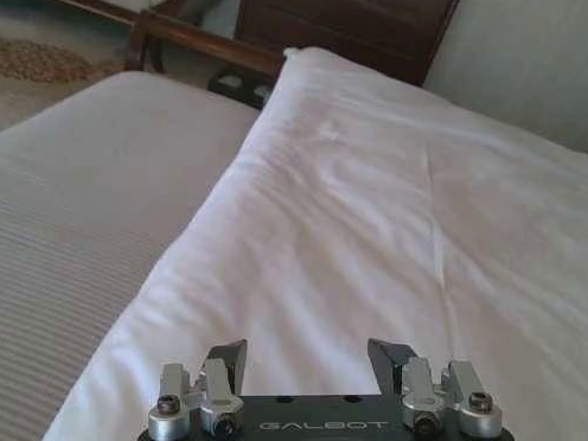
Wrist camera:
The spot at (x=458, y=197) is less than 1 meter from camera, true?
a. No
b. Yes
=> b. Yes
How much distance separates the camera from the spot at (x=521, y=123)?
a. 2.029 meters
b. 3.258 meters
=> b. 3.258 meters
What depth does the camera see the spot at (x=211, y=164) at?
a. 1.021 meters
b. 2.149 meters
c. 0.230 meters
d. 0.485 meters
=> a. 1.021 meters
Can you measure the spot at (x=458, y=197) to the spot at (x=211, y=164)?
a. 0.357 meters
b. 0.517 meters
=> b. 0.517 meters
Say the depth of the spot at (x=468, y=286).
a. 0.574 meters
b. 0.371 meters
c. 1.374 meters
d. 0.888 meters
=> a. 0.574 meters
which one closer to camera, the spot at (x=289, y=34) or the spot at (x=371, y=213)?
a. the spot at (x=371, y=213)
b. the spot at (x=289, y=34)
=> a. the spot at (x=371, y=213)
